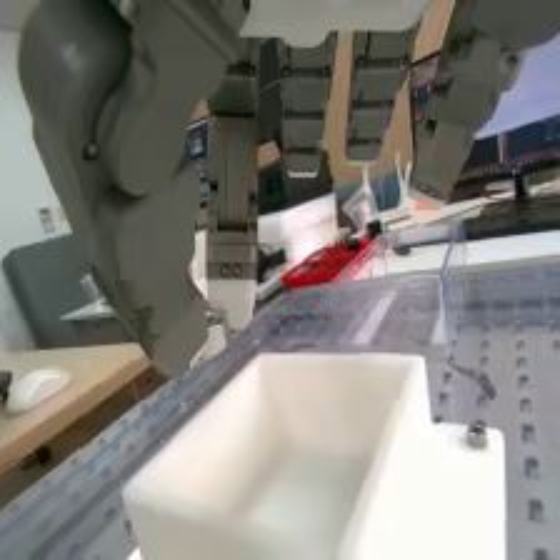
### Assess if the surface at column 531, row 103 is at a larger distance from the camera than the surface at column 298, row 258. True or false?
False

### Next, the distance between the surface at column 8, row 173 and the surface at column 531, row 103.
The real-world distance between the surface at column 8, row 173 and the surface at column 531, row 103 is approximately 3.43 m.

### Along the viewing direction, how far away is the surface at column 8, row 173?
From the viewpoint of this photo, the surface at column 8, row 173 is 2.74 m away.

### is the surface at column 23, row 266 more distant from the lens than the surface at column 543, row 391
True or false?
True

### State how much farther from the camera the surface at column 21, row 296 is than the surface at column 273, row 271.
Seen from the camera, the surface at column 21, row 296 lies further off than the surface at column 273, row 271 by about 1.53 m.

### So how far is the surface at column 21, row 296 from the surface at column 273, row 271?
The estimated distance from the surface at column 273, row 271 to the surface at column 21, row 296 is 2.58 m.

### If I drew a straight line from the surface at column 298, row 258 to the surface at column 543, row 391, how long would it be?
The distance separating the surface at column 298, row 258 and the surface at column 543, row 391 is roughly 1.01 m.

